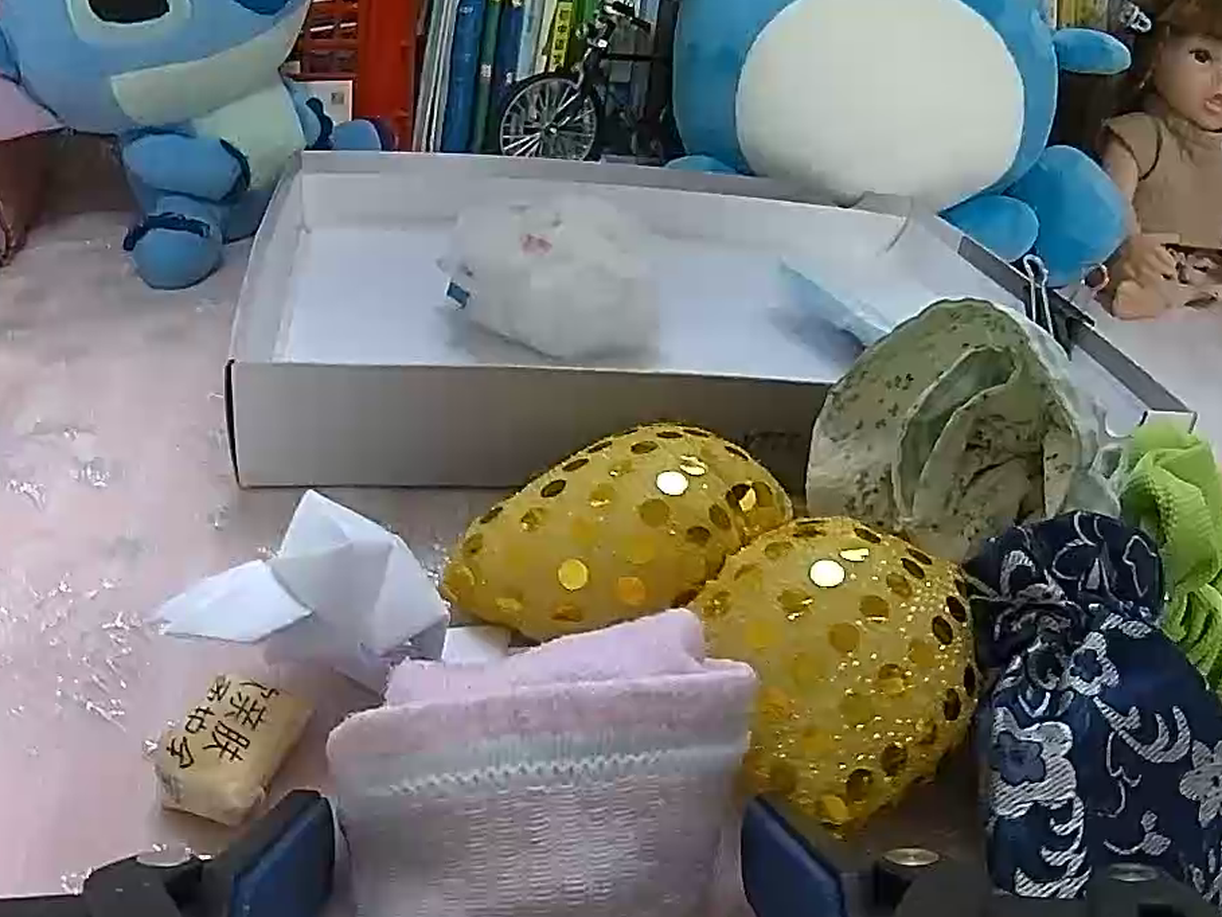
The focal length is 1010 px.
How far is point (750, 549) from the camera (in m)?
0.20
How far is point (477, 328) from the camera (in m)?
0.34
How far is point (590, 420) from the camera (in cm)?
24.4
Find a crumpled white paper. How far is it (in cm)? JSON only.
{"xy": [324, 589], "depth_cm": 17.3}
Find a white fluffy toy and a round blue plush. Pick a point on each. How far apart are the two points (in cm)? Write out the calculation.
White fluffy toy: pixel (553, 273), depth ≈ 30.7 cm
Round blue plush: pixel (862, 31), depth ≈ 40.3 cm
Offset across the image ≈ 21.4 cm
Depth offset = 40.3 - 30.7 = 9.6 cm
Total distance = √(offset across the image² + depth offset²) = √(21.4² + 9.6²) = 23.5 cm
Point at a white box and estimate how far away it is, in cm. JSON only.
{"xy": [499, 421], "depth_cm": 24.2}
